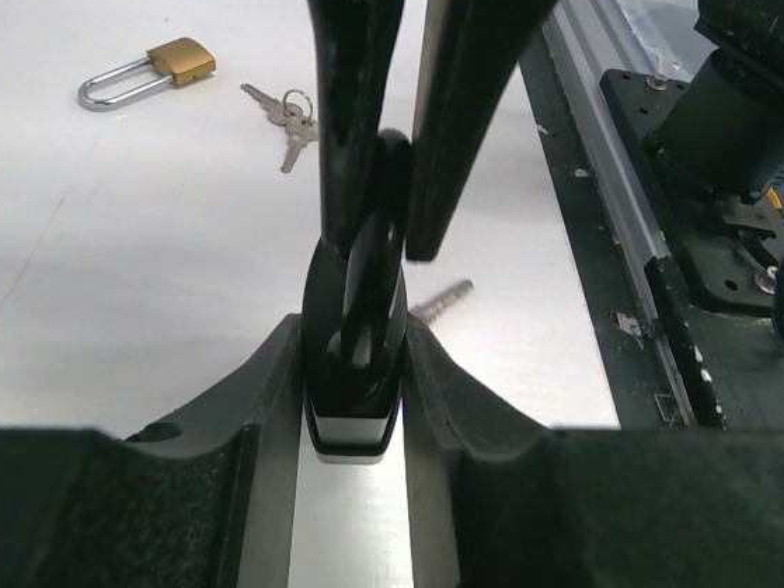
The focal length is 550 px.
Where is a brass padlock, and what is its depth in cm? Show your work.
Location: (181, 61)
Opposite edges: (78, 99), (207, 52)
Span in pixels = sqrt((207 - 78)^2 + (99 - 52)^2) = 137 px
True span ≈ 7.4 cm
Distance = focal length * true span / span in pixels = 550 * 7.4 / 137 = 29.7 cm
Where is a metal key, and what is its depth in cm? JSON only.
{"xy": [434, 308], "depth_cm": 23.3}
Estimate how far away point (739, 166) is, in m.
0.276
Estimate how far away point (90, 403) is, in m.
0.183
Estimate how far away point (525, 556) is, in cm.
4.3
